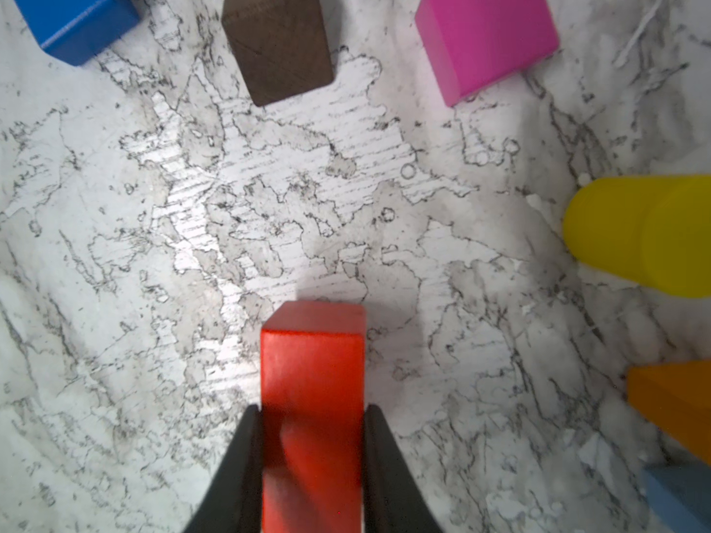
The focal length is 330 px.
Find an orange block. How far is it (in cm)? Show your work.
Location: (315, 332)
Edges: (262, 420), (361, 422)
Span in pixels = √((361 − 262)² + (422 − 420)²) = 99 px
Real span ≈ 2.7 cm
Depth = focal length × real span ÷ span in pixels = 330 × 2.7 ÷ 99 = 9.0 cm
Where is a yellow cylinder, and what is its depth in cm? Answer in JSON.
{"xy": [677, 233], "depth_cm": 8.2}
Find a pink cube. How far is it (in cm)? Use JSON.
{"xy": [486, 29], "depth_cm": 9.4}
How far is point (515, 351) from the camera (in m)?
0.120
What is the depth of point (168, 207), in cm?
12.5
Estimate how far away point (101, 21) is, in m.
0.108
